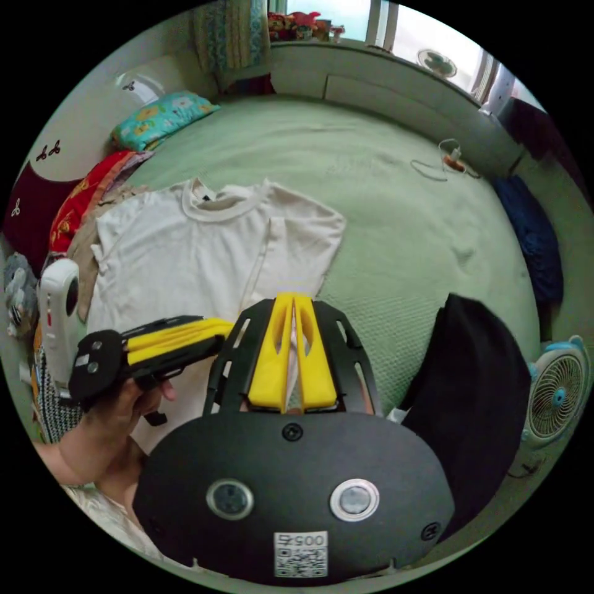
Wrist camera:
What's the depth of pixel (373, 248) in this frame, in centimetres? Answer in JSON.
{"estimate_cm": 31}
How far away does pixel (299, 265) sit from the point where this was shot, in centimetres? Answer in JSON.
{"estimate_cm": 30}
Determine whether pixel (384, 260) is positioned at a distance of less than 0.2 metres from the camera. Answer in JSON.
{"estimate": false}
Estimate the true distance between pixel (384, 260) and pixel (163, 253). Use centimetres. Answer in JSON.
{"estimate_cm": 46}
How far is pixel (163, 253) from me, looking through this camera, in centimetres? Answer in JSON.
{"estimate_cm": 30}
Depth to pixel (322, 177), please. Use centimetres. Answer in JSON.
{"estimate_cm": 37}
